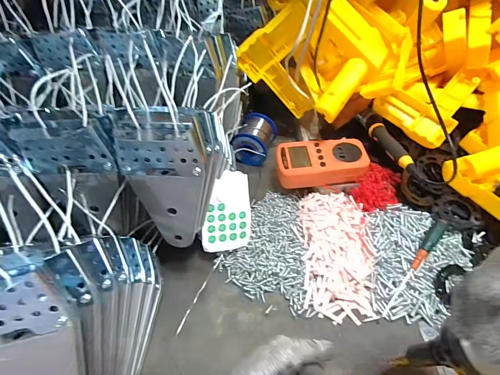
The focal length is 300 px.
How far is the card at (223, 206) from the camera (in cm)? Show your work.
Endpoints: (226, 169), (226, 251)
True span ≈ 9.9 cm
Span in the image = 251 − 169 = 82 px
Depth = focal length × true span ÷ span in the image = 300 × 9.9 ÷ 82 = 36.2 cm
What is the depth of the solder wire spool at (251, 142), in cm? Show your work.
Endpoints: (265, 115), (242, 163)
True span ≈ 9.1 cm
Span in the image = √((265 − 242)² + (163 − 115)²) = 53 px
Depth = focal length × true span ÷ span in the image = 300 × 9.1 ÷ 53 = 51.5 cm
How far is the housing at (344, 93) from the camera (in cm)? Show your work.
Endpoints: (364, 60), (323, 115)
True span ≈ 9.3 cm
Span in the image = √((364 − 323)² + (115 − 60)²) = 69 px
Depth = focal length × true span ÷ span in the image = 300 × 9.3 ÷ 69 = 40.4 cm
